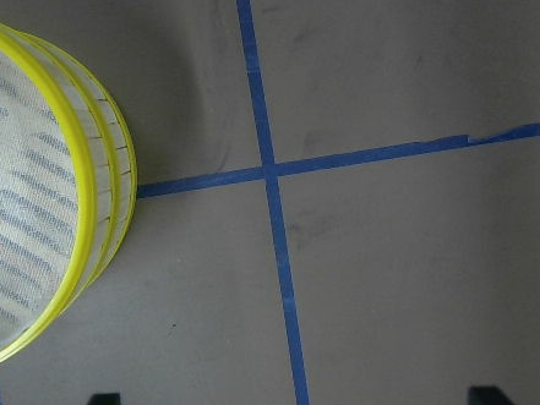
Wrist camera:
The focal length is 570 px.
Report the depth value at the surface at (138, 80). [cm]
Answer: 41.9 centimeters
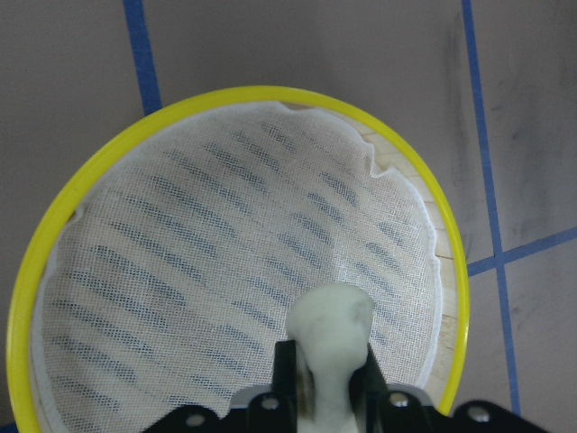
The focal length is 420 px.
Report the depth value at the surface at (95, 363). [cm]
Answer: 19.3 centimeters
